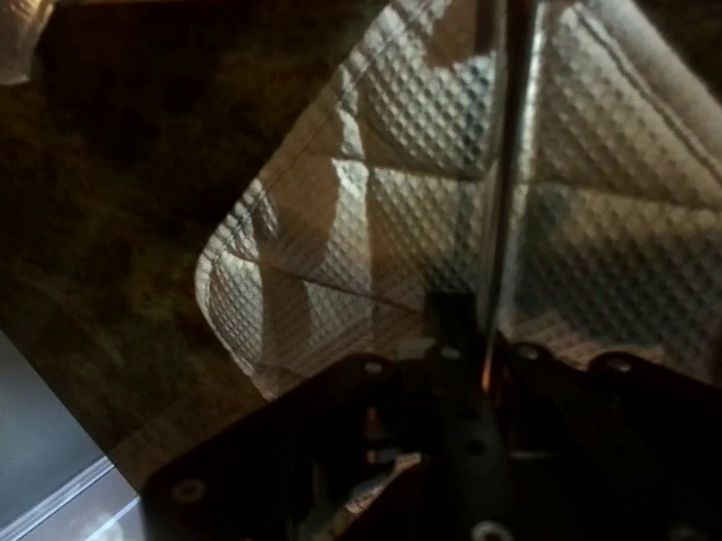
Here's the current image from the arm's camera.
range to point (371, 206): 17 cm
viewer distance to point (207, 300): 24 cm
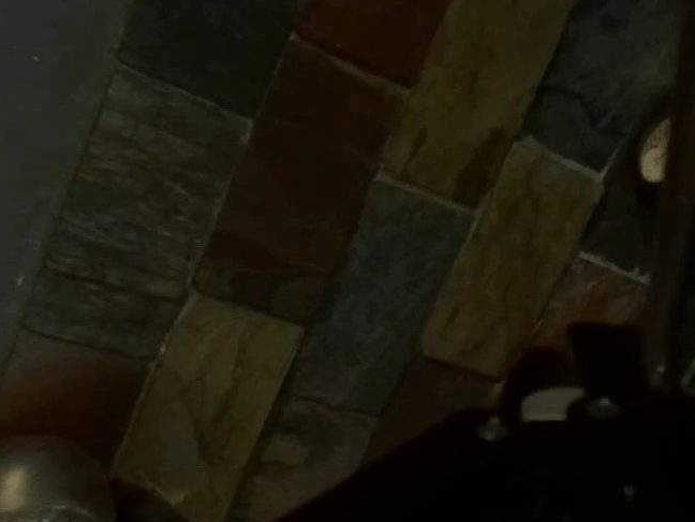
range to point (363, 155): 30 cm
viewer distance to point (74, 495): 27 cm
